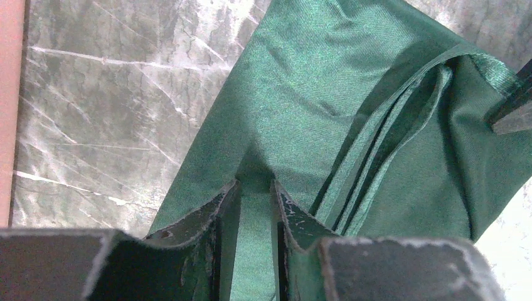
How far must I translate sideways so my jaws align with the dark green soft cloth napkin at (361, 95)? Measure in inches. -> Estimate: 2.2 in right.
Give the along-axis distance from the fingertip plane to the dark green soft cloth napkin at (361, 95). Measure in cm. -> 3.4 cm ahead.
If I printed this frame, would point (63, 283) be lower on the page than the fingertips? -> Yes.
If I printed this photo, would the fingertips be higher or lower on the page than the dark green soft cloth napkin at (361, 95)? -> The fingertips are lower in the photo.
